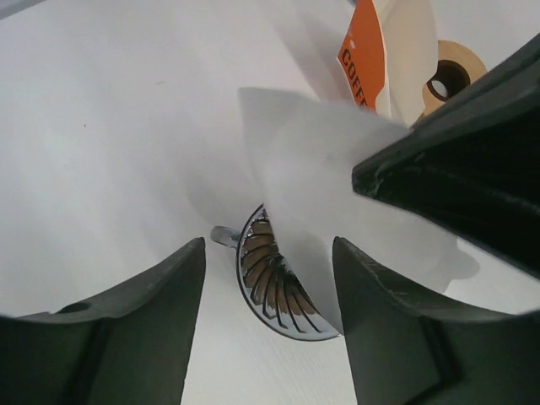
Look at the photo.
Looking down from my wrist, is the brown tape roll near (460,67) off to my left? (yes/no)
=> no
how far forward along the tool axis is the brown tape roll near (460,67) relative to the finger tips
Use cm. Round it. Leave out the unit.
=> 33
